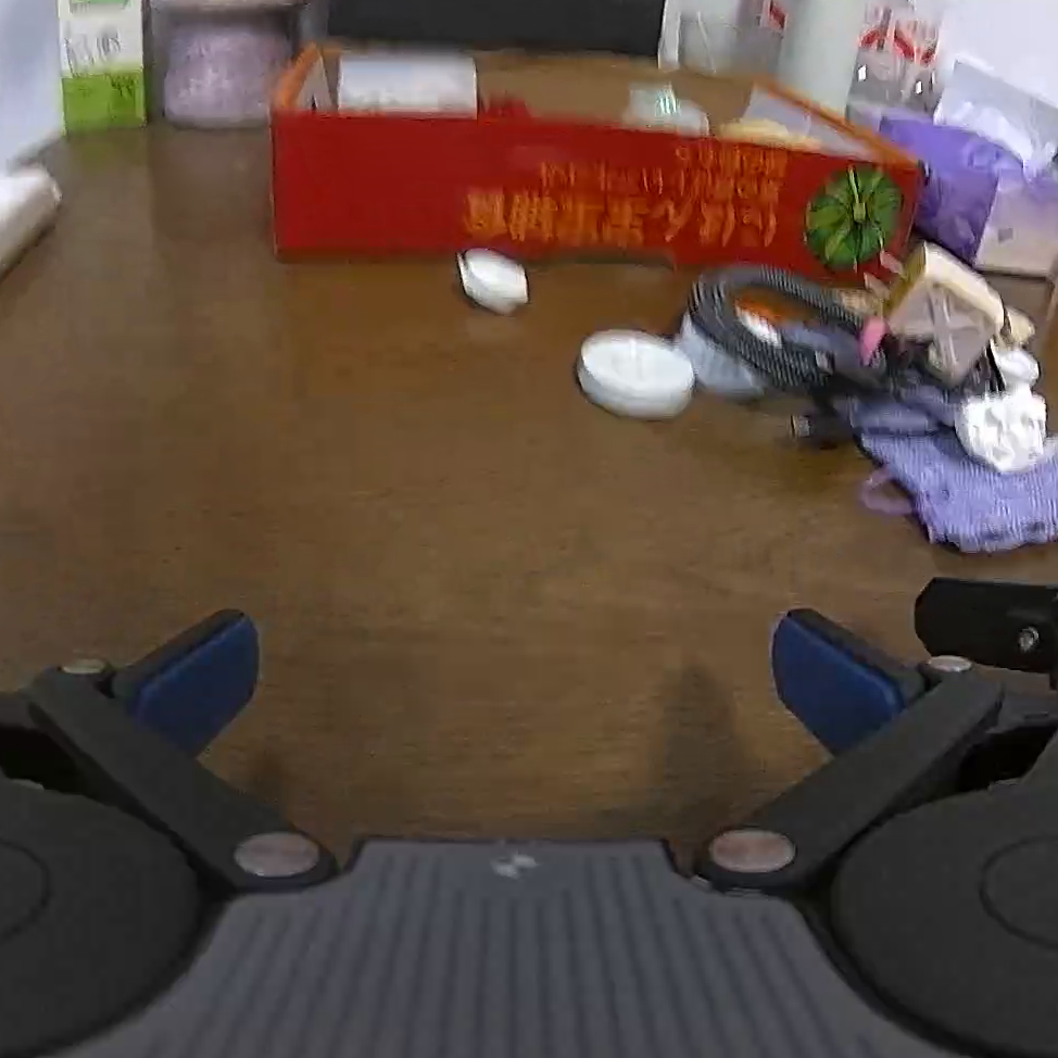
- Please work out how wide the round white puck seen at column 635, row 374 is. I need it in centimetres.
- 4.0 centimetres.
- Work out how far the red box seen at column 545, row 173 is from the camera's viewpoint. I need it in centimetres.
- 34.7 centimetres.
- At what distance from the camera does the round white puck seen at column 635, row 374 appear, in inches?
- 10.9 inches.
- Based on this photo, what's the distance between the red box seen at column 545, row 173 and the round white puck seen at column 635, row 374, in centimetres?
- 11.9 centimetres.
